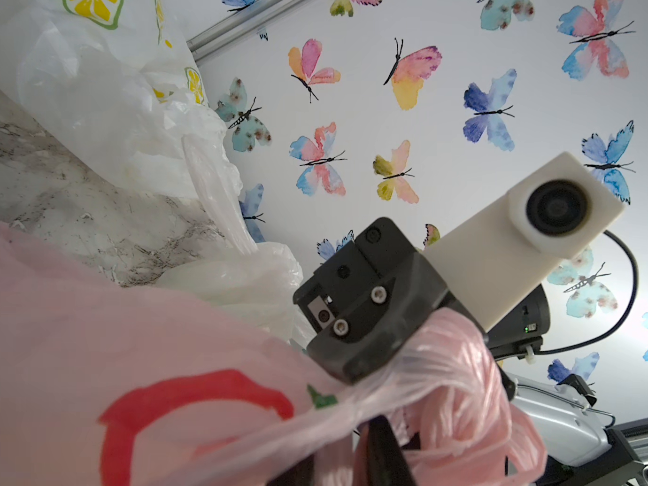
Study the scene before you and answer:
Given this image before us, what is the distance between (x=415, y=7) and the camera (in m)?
0.629

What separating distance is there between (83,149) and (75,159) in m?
0.054

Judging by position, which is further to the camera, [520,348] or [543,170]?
[520,348]

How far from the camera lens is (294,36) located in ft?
2.230

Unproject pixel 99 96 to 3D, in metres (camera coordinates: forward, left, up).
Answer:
(0.298, 0.204, 0.125)

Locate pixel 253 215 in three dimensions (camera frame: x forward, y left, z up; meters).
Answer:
(0.742, 0.161, 0.058)

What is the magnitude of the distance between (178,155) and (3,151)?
13.5 centimetres

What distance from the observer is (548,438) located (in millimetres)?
297

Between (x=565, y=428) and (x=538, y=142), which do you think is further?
(x=538, y=142)

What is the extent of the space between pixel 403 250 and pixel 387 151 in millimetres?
571

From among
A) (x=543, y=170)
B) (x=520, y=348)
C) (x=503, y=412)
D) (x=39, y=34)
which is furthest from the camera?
(x=39, y=34)

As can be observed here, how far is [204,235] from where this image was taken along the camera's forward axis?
0.505m

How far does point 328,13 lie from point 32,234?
63.8cm

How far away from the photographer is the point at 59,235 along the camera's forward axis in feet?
0.991

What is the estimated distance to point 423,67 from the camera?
2.094ft

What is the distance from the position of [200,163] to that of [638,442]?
3.199 ft

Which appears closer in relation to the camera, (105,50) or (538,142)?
(105,50)

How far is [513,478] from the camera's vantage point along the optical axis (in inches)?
4.19

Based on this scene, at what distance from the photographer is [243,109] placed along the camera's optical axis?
71.8 centimetres

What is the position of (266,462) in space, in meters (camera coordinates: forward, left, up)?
(0.070, 0.013, -0.046)

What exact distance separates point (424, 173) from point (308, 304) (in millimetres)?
574

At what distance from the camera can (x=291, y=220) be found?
727mm

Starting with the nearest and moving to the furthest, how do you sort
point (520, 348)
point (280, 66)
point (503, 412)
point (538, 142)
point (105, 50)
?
1. point (503, 412)
2. point (520, 348)
3. point (105, 50)
4. point (538, 142)
5. point (280, 66)
